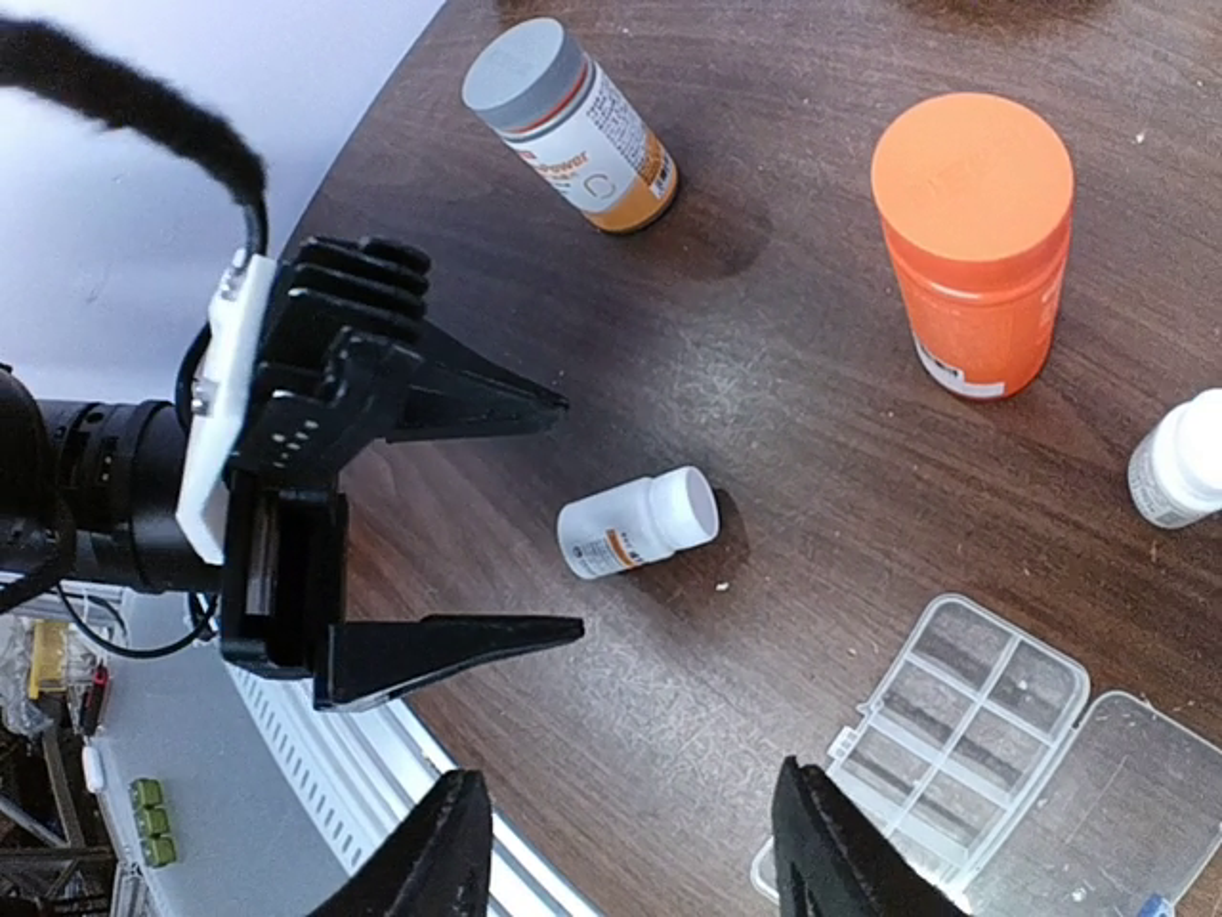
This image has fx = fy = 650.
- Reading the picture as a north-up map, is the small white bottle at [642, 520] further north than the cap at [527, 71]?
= no
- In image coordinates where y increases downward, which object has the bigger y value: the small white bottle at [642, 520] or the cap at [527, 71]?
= the small white bottle
